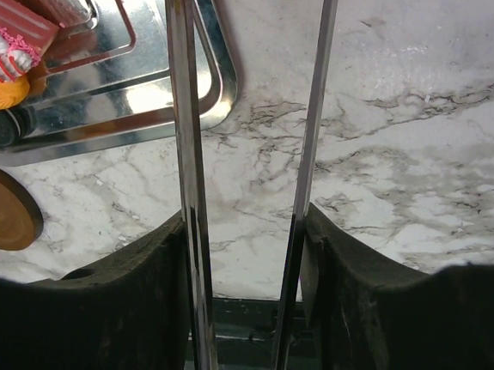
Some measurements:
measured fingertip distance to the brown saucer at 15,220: 315 millimetres
